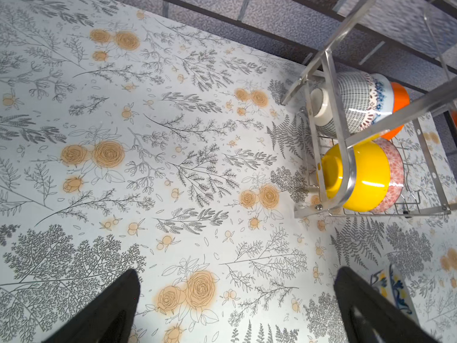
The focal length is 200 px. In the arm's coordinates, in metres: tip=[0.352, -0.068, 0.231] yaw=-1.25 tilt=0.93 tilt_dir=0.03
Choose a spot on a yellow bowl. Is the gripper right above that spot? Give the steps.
Yellow bowl: at (362, 176)
Spot straight below the gripper: (180, 261)
Gap right in the image ≈ 0.223 m
Gap up in the image ≈ 0.103 m
Image right, in the arm's axes = (cos(yaw), sin(yaw)) = (cos(-1.25), sin(-1.25)) = (0.315, -0.949)
Image up, in the arm's axes = (-sin(yaw), cos(yaw)) = (0.949, 0.315)
Move = gap right × image right + gap up × image up = 0.223 × (0.315, -0.949) + 0.103 × (0.949, 0.315) = (0.168, -0.179) m
Target = tip + move = (0.352, -0.068) + (0.168, -0.179) = (0.520, -0.247) m
Length of the move = √(0.168² + (-0.179)²) = 0.245 m
Lined up (within 0.02 m)? 0.245 ≥ 0.02, so no
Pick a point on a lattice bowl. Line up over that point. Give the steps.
Lattice bowl: at (355, 99)
Spot straight below the gripper: (180, 261)
Gap right in the image ≈ 0.230 m
Gap up in the image ≈ 0.220 m
Image right, in the arm's axes = (cos(yaw), sin(yaw)) = (cos(-1.25), sin(-1.25)) = (0.315, -0.949)
Image up, in the arm's axes = (-sin(yaw), cos(yaw)) = (0.949, 0.315)
Move = gap right × image right + gap up × image up = 0.230 × (0.315, -0.949) + 0.220 × (0.949, 0.315) = (0.281, -0.149) m
Target = tip + move = (0.352, -0.068) + (0.281, -0.149) = (0.633, -0.217) m
Length of the move = √(0.281² + (-0.149)²) = 0.318 m
Lined up to begin with (within 0.02 m)? 0.318 ≥ 0.02, so no
